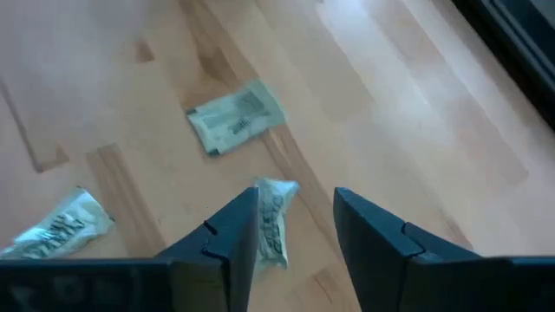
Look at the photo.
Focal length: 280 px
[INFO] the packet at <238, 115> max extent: 0.058 meters
